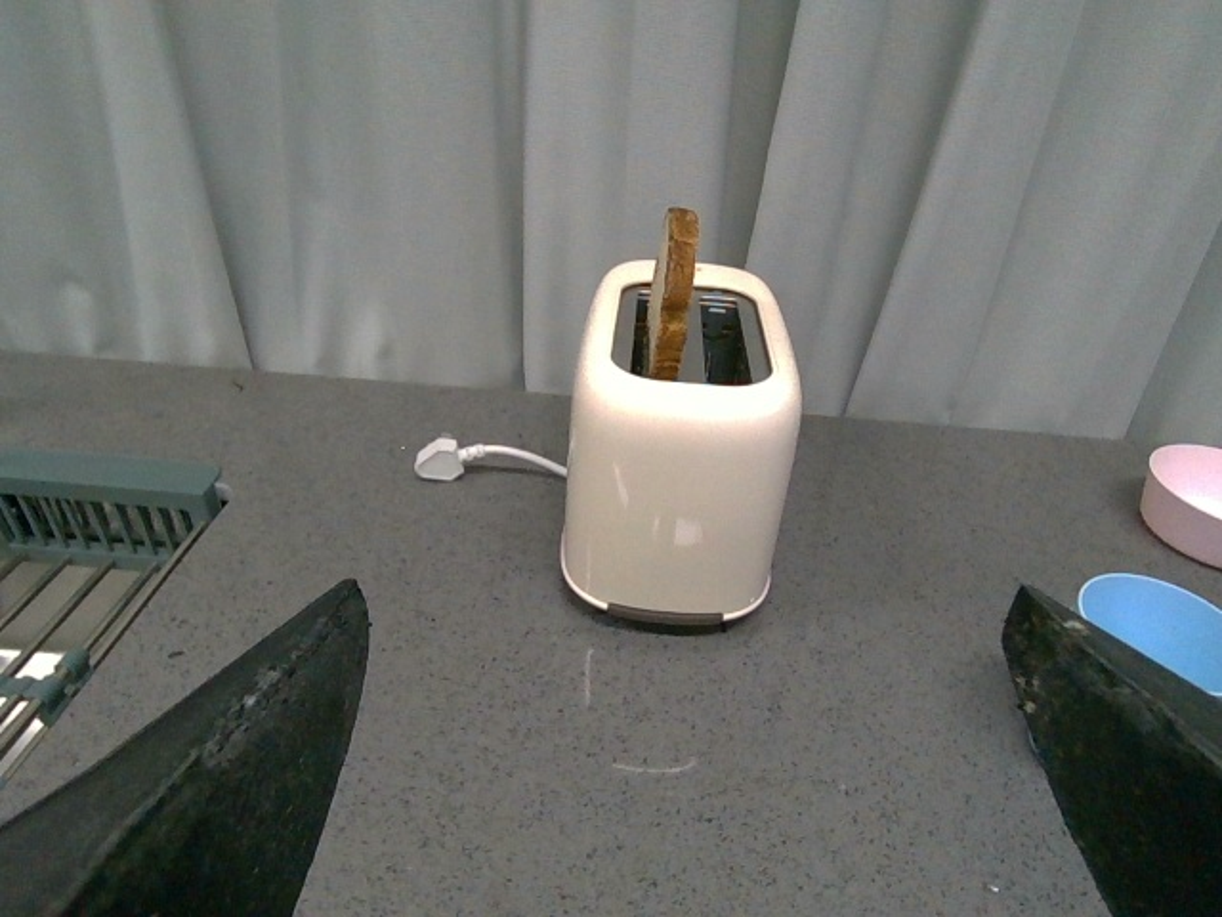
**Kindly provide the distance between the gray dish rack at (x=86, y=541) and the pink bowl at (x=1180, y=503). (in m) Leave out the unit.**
0.836

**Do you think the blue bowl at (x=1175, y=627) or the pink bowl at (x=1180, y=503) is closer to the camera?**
blue bowl

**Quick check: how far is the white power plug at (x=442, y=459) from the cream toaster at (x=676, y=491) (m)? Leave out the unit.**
0.238

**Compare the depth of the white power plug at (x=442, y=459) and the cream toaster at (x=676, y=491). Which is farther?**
white power plug

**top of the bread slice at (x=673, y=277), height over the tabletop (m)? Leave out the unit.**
0.235

